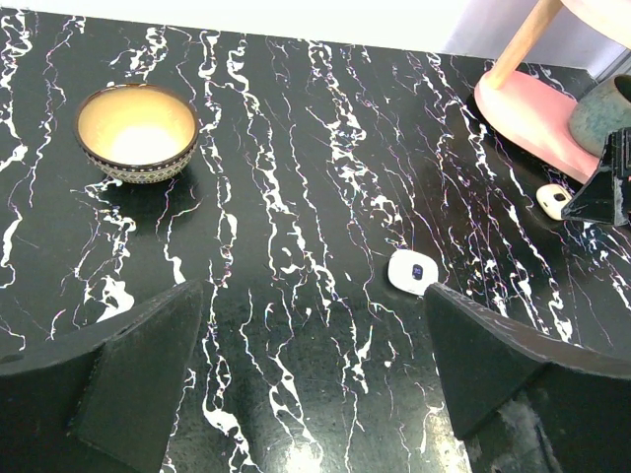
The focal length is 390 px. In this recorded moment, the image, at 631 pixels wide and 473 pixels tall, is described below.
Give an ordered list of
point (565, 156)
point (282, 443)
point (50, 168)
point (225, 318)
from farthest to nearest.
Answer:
1. point (565, 156)
2. point (50, 168)
3. point (225, 318)
4. point (282, 443)

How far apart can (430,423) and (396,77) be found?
1.648ft

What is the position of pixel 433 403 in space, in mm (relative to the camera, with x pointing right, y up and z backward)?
(109, -153, -357)

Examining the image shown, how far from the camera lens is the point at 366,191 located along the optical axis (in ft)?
1.54

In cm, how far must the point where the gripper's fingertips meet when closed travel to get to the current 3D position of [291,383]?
21.6

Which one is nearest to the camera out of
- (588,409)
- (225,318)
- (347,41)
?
(588,409)

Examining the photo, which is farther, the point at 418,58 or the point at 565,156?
the point at 418,58

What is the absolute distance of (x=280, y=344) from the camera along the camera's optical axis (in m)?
0.35

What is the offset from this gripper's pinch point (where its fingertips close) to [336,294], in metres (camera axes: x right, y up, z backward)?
(0.022, -0.035, -0.241)

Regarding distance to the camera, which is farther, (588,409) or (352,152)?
(352,152)

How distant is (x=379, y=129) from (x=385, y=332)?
0.952 feet

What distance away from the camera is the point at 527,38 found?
0.54 metres

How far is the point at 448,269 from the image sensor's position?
0.44 meters

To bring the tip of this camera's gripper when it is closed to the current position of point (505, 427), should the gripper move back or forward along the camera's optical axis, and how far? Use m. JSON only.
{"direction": "back", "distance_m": 0.062}

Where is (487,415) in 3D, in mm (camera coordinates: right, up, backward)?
(43, -44, -96)

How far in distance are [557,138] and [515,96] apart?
9.6 centimetres

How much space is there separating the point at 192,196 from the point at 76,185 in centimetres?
11.3

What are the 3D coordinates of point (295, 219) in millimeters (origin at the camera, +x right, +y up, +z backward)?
(-24, 23, -425)

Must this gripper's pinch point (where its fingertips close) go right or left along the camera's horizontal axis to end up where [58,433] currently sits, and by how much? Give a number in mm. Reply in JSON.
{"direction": "left", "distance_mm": 44}

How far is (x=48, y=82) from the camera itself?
439 millimetres

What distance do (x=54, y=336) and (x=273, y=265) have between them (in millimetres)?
195

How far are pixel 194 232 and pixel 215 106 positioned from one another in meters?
0.19

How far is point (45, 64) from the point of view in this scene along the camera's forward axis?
1.484 feet

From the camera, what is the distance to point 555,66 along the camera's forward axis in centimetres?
76.4

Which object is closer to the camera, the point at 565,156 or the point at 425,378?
the point at 425,378

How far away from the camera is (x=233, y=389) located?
322 millimetres

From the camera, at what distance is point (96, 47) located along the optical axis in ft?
1.59
